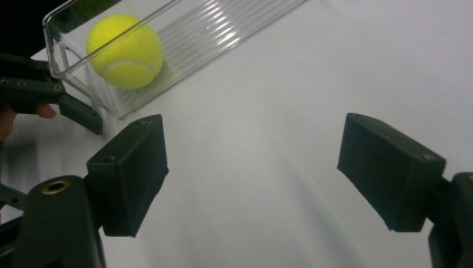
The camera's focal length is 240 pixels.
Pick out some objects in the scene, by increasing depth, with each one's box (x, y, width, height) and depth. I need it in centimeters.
1. yellow tennis ball: [87, 13, 76, 76]; 21.4 cm
2. clear plastic tray: [44, 0, 264, 119]; 27.5 cm

